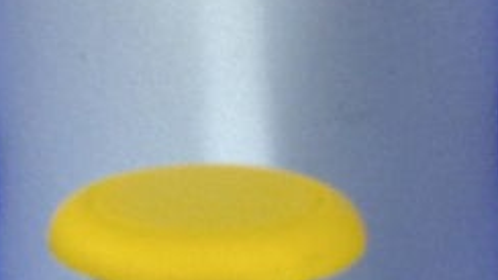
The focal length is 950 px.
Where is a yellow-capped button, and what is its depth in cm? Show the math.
Pixel: (192, 242)
Opposite edges: (52, 245), (364, 238)
Apparent size = √((364 - 52)² + (245 - 238)²) = 312 px
True size ≈ 4.2 cm
Distance from the camera = focal length × true size / apparent size = 950 × 4.2 / 312 = 12.8 cm
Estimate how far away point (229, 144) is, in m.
0.320
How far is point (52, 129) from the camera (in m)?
0.319
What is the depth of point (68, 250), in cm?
12.5
